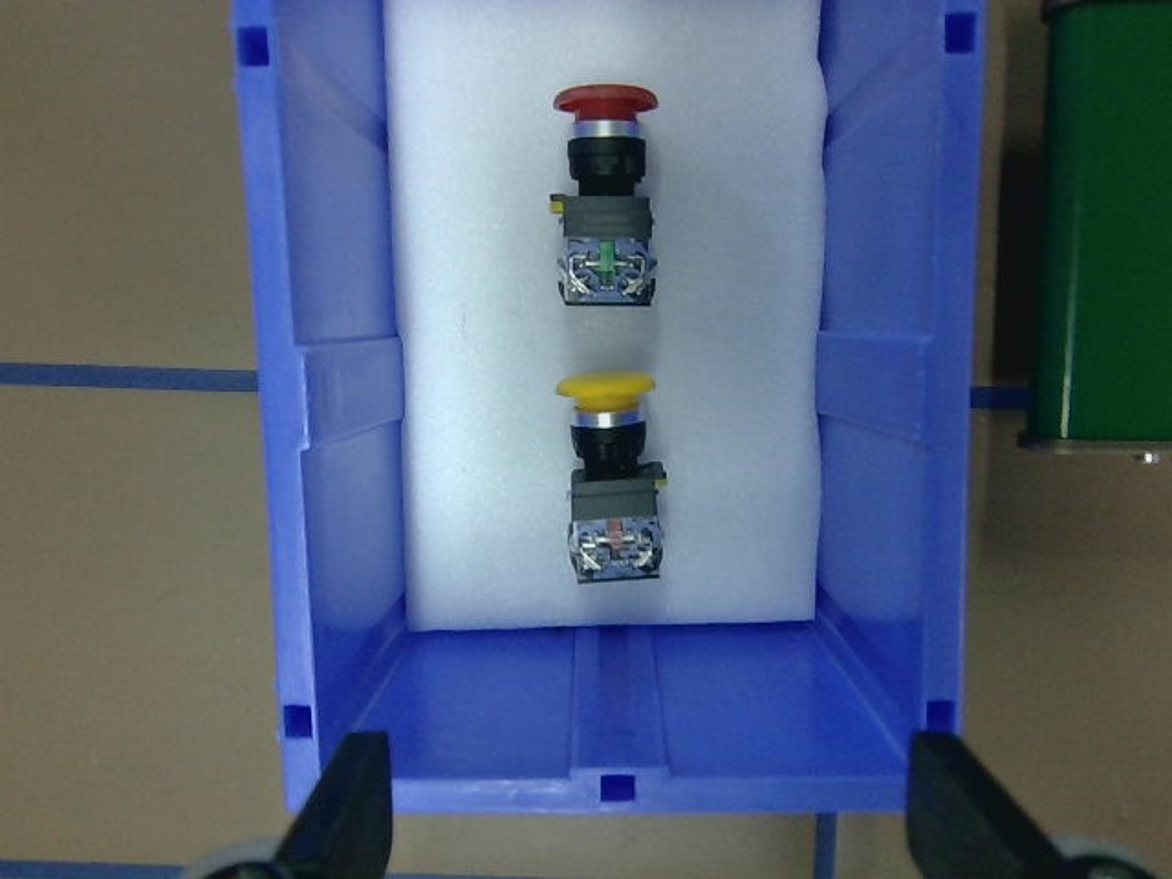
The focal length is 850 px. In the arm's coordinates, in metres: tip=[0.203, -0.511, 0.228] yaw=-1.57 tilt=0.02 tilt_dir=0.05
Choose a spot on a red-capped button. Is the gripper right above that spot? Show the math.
Red-capped button: pixel (592, 101)
Spot straight below the gripper: (627, 551)
Gap right in the picture ≈ -0.011 m
Gap up in the picture ≈ 0.164 m
Picture right, in the arm's axes = (cos(yaw), sin(yaw)) = (cos(-1.57), sin(-1.57)) = (0.001, -1.000)
Picture up, in the arm's axes = (-sin(yaw), cos(yaw)) = (1.000, 0.001)
Move = gap right * picture right + gap up * picture up = -0.011 * (0.001, -1.000) + 0.164 * (1.000, 0.001) = (0.164, 0.011) m
Target = tip + move = (0.203, -0.511) + (0.164, 0.011) = (0.367, -0.500) m
Distance to move = sqrt(0.164^2 + 0.011^2) = 0.164 m
Lined up (within 0.02 m)? 0.164 >= 0.02, so no
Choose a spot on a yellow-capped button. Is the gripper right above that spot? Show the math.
Yellow-capped button: pixel (599, 392)
Spot straight below the gripper: (627, 551)
Gap right in the picture ≈ -0.010 m
Gap up in the picture ≈ 0.061 m
Picture right, in the arm's axes = (cos(yaw), sin(yaw)) = (cos(-1.57), sin(-1.57)) = (0.001, -1.000)
Picture up, in the arm's axes = (-sin(yaw), cos(yaw)) = (1.000, 0.001)
Move = gap right * picture right + gap up * picture up = -0.010 * (0.001, -1.000) + 0.061 * (1.000, 0.001) = (0.061, 0.010) m
Target = tip + move = (0.203, -0.511) + (0.061, 0.010) = (0.264, -0.501) m
Distance to move = sqrt(0.061^2 + 0.010^2) = 0.062 m
Lined up (within 0.02 m)? 0.062 >= 0.02, so no
